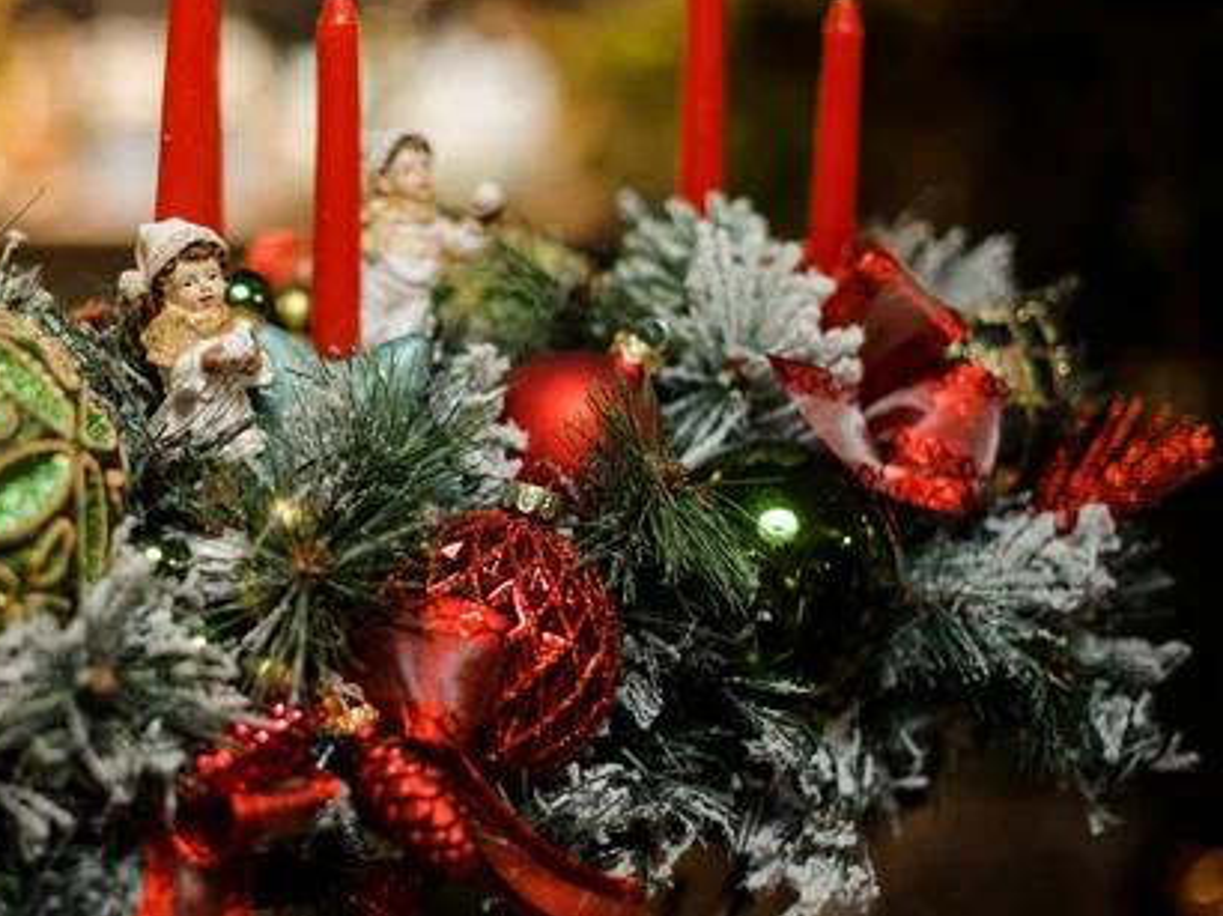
Question: If you stretched a string from the glittery red bauble seen at (535, 637) straight to the angel figurine seen at (198, 338), how long would it be (cm)? No need to be exact.
Answer: 15 cm.

Question: How long is the glittery red bauble seen at (535, 637) in actual size (cm)? No need to be exact.
Answer: 8 cm.

